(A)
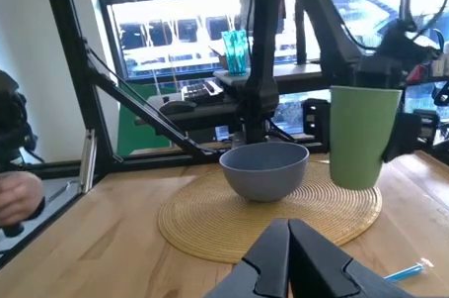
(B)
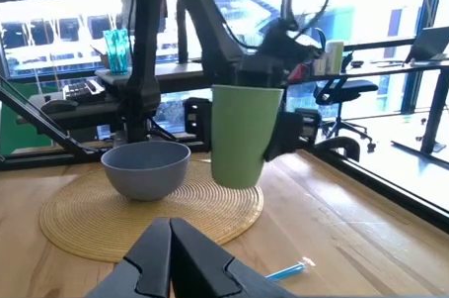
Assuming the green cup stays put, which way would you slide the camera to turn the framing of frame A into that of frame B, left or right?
right
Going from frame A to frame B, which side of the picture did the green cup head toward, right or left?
left
